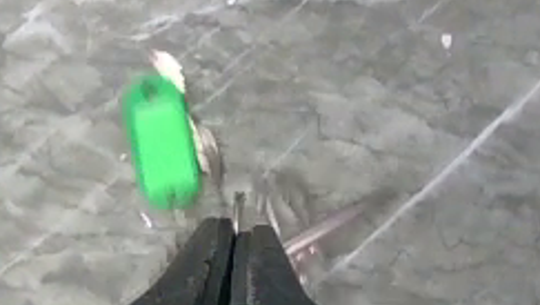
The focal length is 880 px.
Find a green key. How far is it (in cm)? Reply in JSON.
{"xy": [154, 105], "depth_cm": 29.8}
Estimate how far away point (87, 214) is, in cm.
30.4
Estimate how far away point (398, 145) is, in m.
0.302
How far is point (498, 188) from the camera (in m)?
0.295
